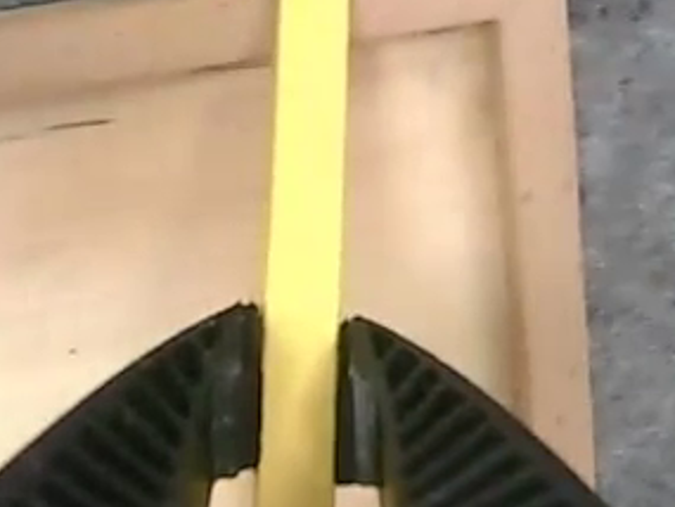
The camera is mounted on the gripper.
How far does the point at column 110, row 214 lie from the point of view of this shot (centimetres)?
15.3 cm.
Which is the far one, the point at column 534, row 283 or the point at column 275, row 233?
The point at column 534, row 283.
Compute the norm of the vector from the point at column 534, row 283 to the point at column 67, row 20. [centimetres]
7.7 cm.
